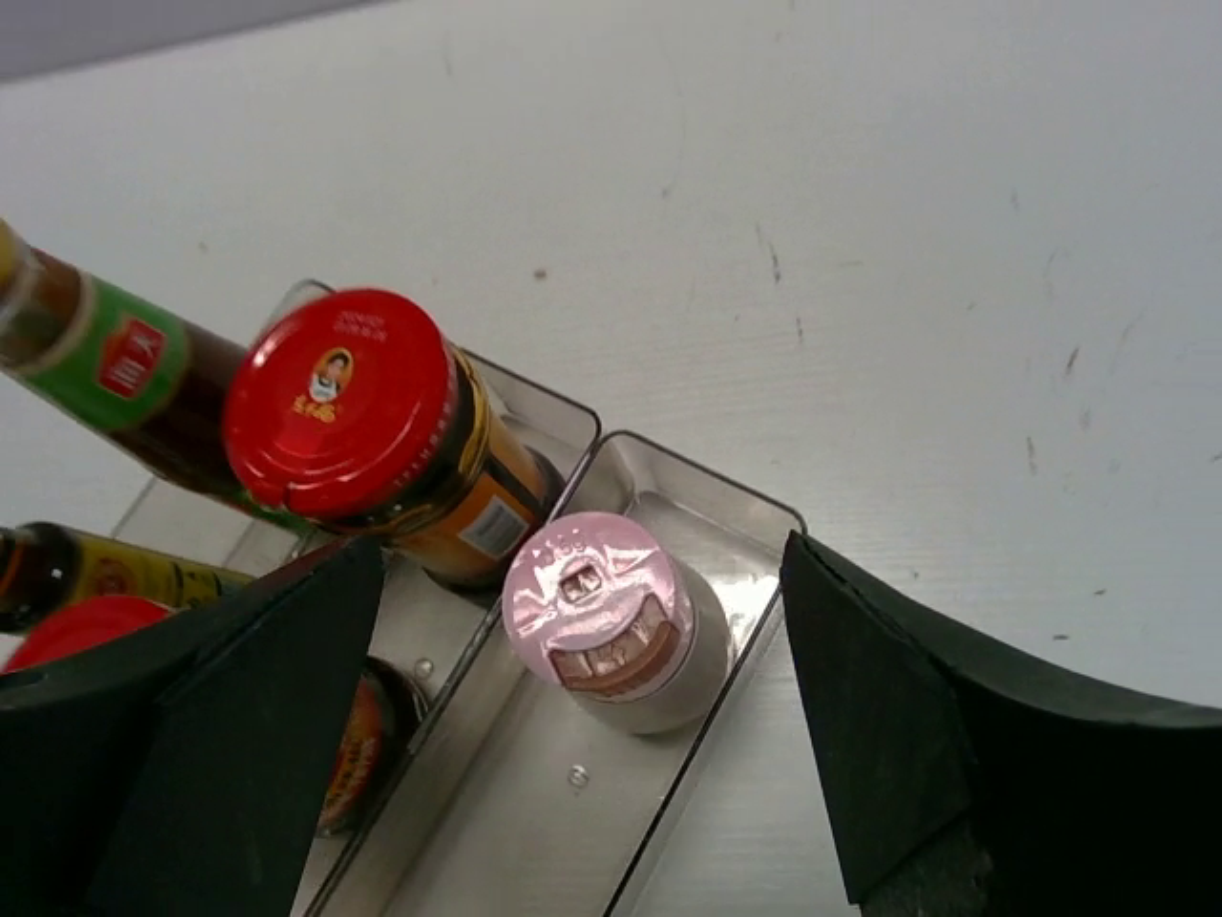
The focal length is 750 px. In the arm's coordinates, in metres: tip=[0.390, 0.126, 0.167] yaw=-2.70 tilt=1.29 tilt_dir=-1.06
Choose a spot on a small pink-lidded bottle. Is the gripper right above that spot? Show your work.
Small pink-lidded bottle: pixel (613, 621)
Spot straight below the gripper: (625, 601)
Error right in the picture: about -0.003 m
Error up in the picture: about -0.005 m
Picture right, in the arm's axes = (cos(yaw), sin(yaw)) = (cos(-2.70), sin(-2.70)) = (-0.904, -0.427)
Picture up, in the arm's axes = (-sin(yaw), cos(yaw)) = (0.427, -0.904)
Move = error right * picture right + error up * picture up = -0.003 * (-0.904, -0.427) + (-0.005) * (0.427, -0.904) = (0.001, 0.006) m
Target = tip + move = (0.390, 0.126) + (0.001, 0.006) = (0.391, 0.132) m
Distance to move = sqrt(0.001^2 + 0.006^2) = 0.006 m
Lined up (within 0.02 m)? 0.006 < 0.02, so yes
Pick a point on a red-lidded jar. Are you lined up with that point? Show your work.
Red-lidded jar: pixel (363, 425)
Spot straight below the gripper: (625, 601)
Error right in the picture: about -0.060 m
Error up in the picture: about 0.041 m
Picture right, in the arm's axes = (cos(yaw), sin(yaw)) = (cos(-2.70), sin(-2.70)) = (-0.904, -0.427)
Picture up, in the arm's axes = (-sin(yaw), cos(yaw)) = (0.427, -0.904)
Move = error right * picture right + error up * picture up = -0.060 * (-0.904, -0.427) + 0.041 * (0.427, -0.904) = (0.072, -0.011) m
Target = tip + move = (0.390, 0.126) + (0.072, -0.011) = (0.462, 0.115) m
Distance to move = sqrt(0.072^2 + (-0.011)^2) = 0.073 m
Lined up (within 0.02 m)? 0.073 >= 0.02, so no
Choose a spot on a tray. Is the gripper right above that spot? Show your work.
Tray: pixel (566, 803)
Spot straight below the gripper: (625, 601)
Error right in the picture: about -0.046 m
Error up in the picture: about -0.049 m
Picture right, in the arm's axes = (cos(yaw), sin(yaw)) = (cos(-2.70), sin(-2.70)) = (-0.904, -0.427)
Picture up, in the arm's axes = (-sin(yaw), cos(yaw)) = (0.427, -0.904)
Move = error right * picture right + error up * picture up = -0.046 * (-0.904, -0.427) + (-0.049) * (0.427, -0.904) = (0.021, 0.064) m
Target = tip + move = (0.390, 0.126) + (0.021, 0.064) = (0.411, 0.190) m
Distance to move = sqrt(0.021^2 + 0.064^2) = 0.067 m
Lined up (within 0.02 m)? 0.067 >= 0.02, so no
